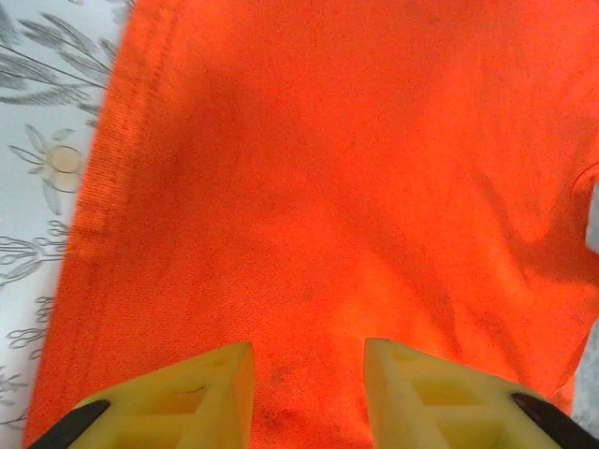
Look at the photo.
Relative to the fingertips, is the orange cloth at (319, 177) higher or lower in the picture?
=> Higher.
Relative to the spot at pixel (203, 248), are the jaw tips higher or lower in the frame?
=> Lower.
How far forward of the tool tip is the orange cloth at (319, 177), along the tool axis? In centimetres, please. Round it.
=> 13 cm.
